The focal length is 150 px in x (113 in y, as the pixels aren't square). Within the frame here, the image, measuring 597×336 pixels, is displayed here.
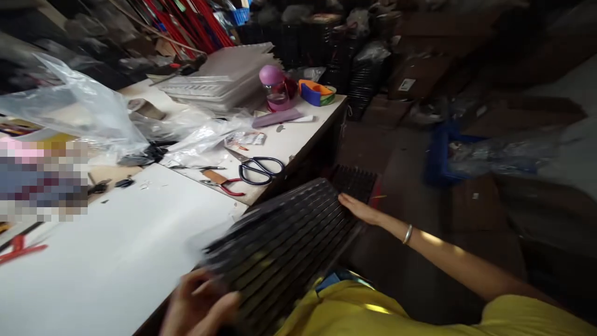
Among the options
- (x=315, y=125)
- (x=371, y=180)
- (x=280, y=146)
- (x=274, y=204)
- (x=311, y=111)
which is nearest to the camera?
(x=274, y=204)

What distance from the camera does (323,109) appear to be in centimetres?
48.6

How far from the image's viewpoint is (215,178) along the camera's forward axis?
1.117ft

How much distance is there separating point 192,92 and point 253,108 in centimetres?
16.5

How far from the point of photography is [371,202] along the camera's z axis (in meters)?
0.578

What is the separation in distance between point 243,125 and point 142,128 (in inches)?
11.82

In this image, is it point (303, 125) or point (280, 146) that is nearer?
point (280, 146)

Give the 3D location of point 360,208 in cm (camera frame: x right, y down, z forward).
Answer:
(13.8, 13.8, 36.1)

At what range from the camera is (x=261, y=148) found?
395 millimetres

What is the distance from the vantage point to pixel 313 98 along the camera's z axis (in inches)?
19.11

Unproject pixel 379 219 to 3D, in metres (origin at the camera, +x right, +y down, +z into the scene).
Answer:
(0.169, 0.158, 0.330)

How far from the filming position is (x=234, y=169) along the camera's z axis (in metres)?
0.354

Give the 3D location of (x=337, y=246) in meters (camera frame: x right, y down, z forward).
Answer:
(0.071, 0.233, 0.318)

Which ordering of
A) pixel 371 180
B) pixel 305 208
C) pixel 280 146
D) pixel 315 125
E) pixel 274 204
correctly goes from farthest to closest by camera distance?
1. pixel 371 180
2. pixel 315 125
3. pixel 280 146
4. pixel 305 208
5. pixel 274 204

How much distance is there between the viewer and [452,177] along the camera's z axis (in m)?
0.922

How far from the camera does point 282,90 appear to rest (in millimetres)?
462

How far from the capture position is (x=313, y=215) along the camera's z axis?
31.5cm

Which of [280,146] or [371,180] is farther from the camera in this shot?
[371,180]

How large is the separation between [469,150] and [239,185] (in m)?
1.530

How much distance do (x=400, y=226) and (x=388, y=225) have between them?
22 mm

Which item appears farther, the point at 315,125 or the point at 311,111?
the point at 311,111

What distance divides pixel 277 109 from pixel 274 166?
30.6 centimetres

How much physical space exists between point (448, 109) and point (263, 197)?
187.3 cm
